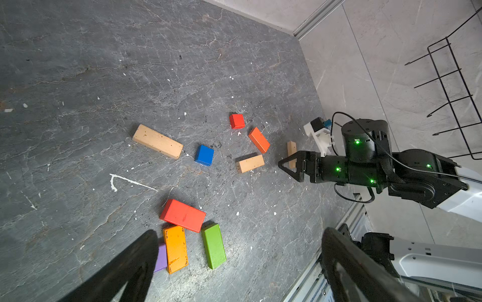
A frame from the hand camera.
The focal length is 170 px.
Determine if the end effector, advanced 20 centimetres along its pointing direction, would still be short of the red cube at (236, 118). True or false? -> true
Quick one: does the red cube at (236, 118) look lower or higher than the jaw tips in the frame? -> higher
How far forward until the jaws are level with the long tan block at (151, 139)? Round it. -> 19 centimetres
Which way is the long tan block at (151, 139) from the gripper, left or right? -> left
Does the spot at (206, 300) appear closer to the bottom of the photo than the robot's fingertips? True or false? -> true
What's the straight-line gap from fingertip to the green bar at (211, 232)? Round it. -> 23 centimetres
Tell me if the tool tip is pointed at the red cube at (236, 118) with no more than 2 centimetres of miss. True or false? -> false
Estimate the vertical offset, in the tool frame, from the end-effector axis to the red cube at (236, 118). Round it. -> 4 centimetres down
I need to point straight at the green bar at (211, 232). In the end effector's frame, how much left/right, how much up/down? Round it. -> 5 centimetres to the left, 18 centimetres down
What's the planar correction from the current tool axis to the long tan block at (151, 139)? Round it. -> 14 centimetres to the left, 3 centimetres down
